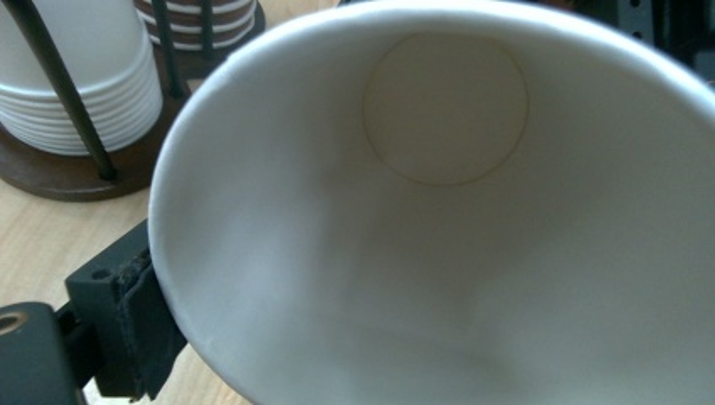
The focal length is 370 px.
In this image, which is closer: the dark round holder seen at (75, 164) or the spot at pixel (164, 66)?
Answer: the dark round holder seen at (75, 164)
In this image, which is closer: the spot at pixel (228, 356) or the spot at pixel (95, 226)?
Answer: the spot at pixel (228, 356)
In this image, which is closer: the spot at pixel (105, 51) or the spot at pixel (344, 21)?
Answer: the spot at pixel (344, 21)
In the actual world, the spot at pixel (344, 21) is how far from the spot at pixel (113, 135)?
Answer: 19.1 cm
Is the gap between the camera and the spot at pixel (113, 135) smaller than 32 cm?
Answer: yes
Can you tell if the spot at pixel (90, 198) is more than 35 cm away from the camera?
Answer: no
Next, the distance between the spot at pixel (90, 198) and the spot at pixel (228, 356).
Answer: 17.2 cm
